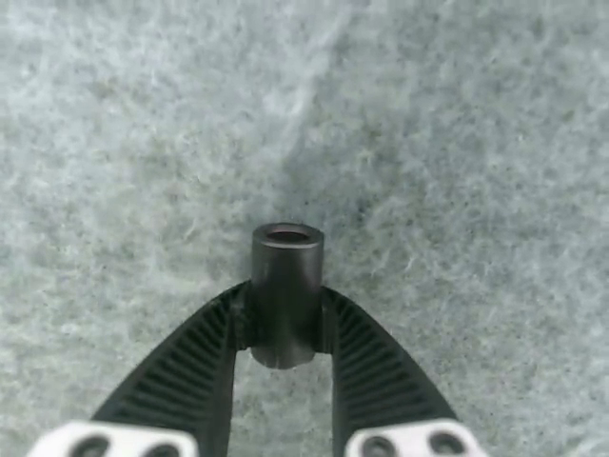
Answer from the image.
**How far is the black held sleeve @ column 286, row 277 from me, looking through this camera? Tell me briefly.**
In camera coordinates, the black held sleeve @ column 286, row 277 has a depth of 10.7 cm.

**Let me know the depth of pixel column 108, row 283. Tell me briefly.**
In this image, the depth of pixel column 108, row 283 is roughly 12.6 cm.

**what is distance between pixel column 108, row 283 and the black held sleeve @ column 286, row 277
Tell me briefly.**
From pixel column 108, row 283 to the black held sleeve @ column 286, row 277 it is 5.7 cm.

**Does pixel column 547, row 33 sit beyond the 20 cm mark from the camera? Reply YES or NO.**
NO

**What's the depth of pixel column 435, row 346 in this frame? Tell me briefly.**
Relative to the camera, pixel column 435, row 346 sits at a depth of 13.3 cm.

